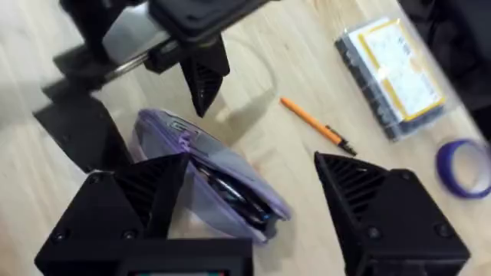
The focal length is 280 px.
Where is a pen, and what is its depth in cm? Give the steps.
Position in the image: (314, 123)
Edges: (280, 97), (357, 153)
Apparent size = √((357 - 280)² + (153 - 97)²) = 95 px
Real size ≈ 14.7 cm
Depth = focal length × real size / apparent size = 280 × 14.7 / 95 = 43.3 cm
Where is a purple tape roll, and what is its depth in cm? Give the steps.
Position in the image: (464, 164)
Edges: (463, 139), (463, 198)
Apparent size = 198 - 139 = 59 px
Real size ≈ 9.6 cm
Depth = focal length × real size / apparent size = 280 × 9.6 / 59 = 45.6 cm
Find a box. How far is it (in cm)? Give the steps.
Position in the image: (391, 70)
Edges: (364, 24), (422, 125)
Apparent size = √((422 - 364)² + (125 - 24)²) = 116 px
Real size ≈ 18.8 cm
Depth = focal length × real size / apparent size = 280 × 18.8 / 116 = 45.4 cm
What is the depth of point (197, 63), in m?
0.276
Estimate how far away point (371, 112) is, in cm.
46.8
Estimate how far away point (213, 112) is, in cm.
41.1
